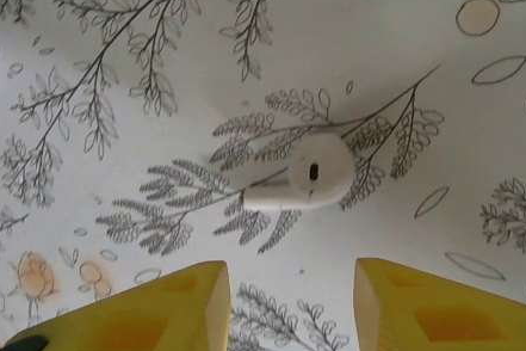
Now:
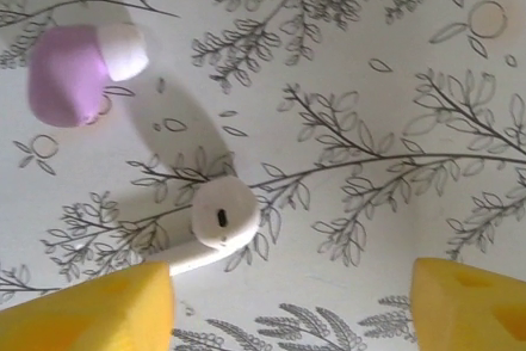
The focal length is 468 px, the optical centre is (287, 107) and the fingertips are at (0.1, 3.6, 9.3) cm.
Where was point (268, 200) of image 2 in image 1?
[92, 90]
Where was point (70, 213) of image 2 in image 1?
[5, 159]
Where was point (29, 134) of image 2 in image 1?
out of view
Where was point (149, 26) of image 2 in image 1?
out of view
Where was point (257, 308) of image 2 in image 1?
[135, 179]
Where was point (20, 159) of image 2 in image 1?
out of view
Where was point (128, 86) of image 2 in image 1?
out of view
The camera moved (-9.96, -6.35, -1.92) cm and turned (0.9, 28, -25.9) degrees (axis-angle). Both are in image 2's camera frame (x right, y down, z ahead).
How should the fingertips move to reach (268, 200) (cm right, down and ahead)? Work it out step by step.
Match in image 1: (92, 90)
Lens distortion: small
With the camera's turn undone = (92, 90) rotated by (-0.9, -28, 25.9) degrees = (-226, -94)
Shift in x = -226 - 268 = -494 px
Pixels from centre = -226 - 287 = -513 px
Depth = (focal length * move right - pixels from centre * move ahead) / shift = (468 * (-9.96) - (-513) * (-1.92)) / (-494) = (-4661.28 - 984.96) / (-494) = -5646.24 / (-494) = 11.4 cm
Right of the camera = (x - centre x) * depth / focal length = (268 - 287) * 11.4 / 468 = -0.5 cm
Down from the camera = (y - centre y) * depth / focal length = (200 - 107) * 11.4 / 468 = 2.3 cm
From the fingertips = (right, down, depth) - fingertips = (-0.5, 2.3, 11.4) - (0.1, 3.6, 9.3) = (-0.6, -1.3, 2.1) cm
Between the fingers? no
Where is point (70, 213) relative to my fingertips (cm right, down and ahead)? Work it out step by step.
Match in image 1: (5, 159)
Lens distortion: small
With the camera's turn undone = (5, 159) rotated by (-0.9, -28, 25.9) degrees = (-475, -85)
Shift in x = -475 - 70 = -545 px
Pixels from centre = -475 - 287 = -762 px
Depth = (focal length * move right - pixels from centre * move ahead) / shift = (468 * (-9.96) - (-762) * (-1.92)) / (-545) = (-4661.28 - 1463.04) / (-545) = -6124.32 / (-545) = 11.2 cm
Right of the camera = (x - centre x) * depth / focal length = (70 - 287) * 11.2 / 468 = -5.2 cm
Down from the camera = (y - centre y) * depth / focal length = (213 - 107) * 11.2 / 468 = 2.5 cm
From the fingertips = (right, down, depth) - fingertips = (-5.2, 2.5, 11.2) - (0.1, 3.6, 9.3) = (-5.3, -1.1, 1.9) cm
Between the fingers? no
